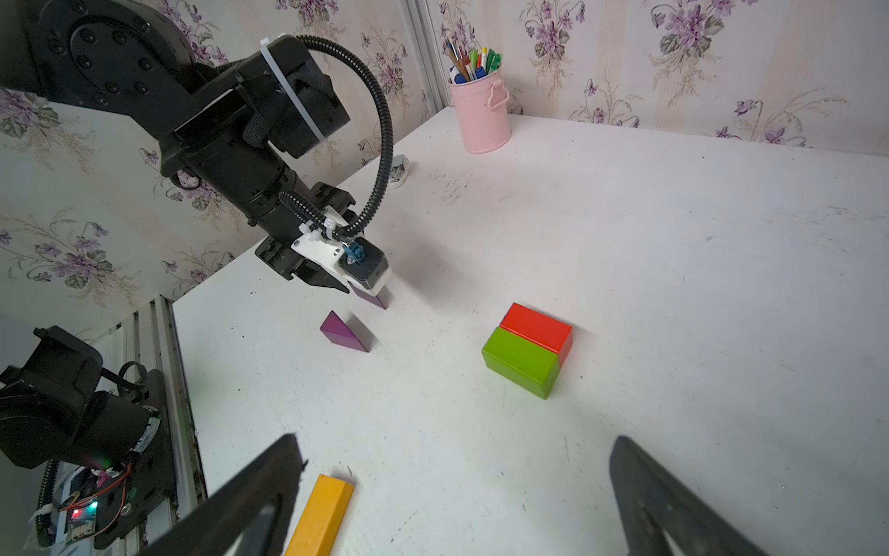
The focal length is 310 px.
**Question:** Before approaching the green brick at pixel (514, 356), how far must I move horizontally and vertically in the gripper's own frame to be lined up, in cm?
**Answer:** right 5.6 cm and down 9.2 cm

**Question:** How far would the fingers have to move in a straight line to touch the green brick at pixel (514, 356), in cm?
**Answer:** ~18.6 cm

